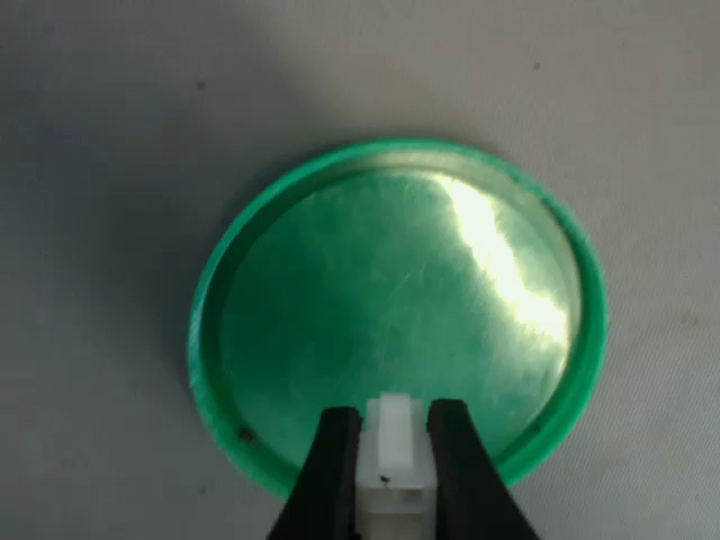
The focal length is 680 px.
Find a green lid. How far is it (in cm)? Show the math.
Position in the image: (393, 305)
Endpoints: (190, 326), (605, 303)
Size in pixels = √((605 − 190)² + (326 − 303)²) = 416 px
Actual size ≈ 8.8 cm
Distance from the camera = focal length × actual size ÷ size in pixels = 680 × 8.8 ÷ 416 = 14.4 cm
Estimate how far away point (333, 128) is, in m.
0.134
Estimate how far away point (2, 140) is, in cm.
12.8
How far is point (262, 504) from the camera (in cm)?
16.4
